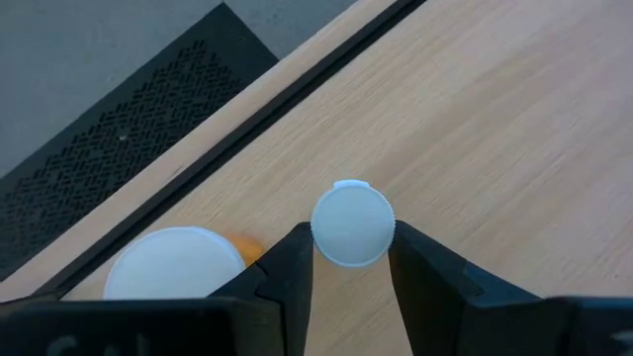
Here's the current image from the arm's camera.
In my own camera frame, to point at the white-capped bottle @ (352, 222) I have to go up.
